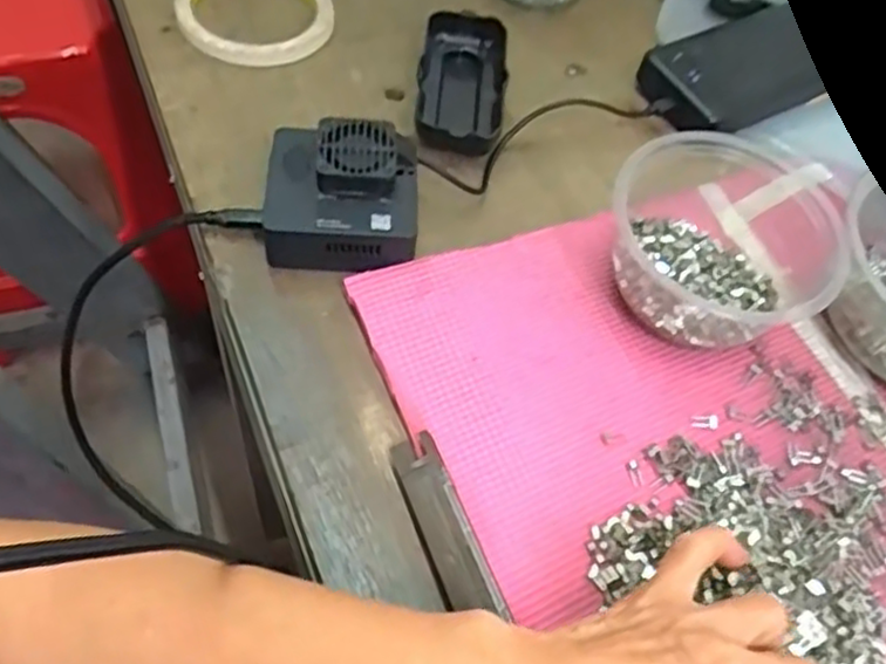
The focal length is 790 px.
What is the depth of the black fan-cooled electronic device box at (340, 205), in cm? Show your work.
Opposite edges: (263, 202), (418, 202)
Real size: about 8.2 cm
Size in the image = 418 - 263 = 155 px
Distance from the camera = focal length * real size / size in the image = 790 * 8.2 / 155 = 41.8 cm
